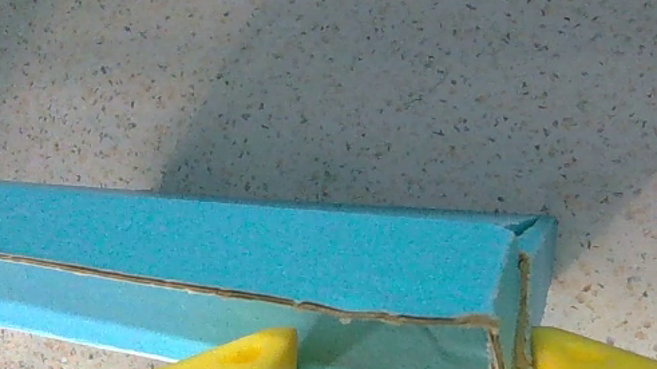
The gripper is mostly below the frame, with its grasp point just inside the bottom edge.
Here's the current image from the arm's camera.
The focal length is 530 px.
1. Based on the wrist camera, what up or down move of the end effector aligns it with the thin blue paper box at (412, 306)?
Up: 2 cm
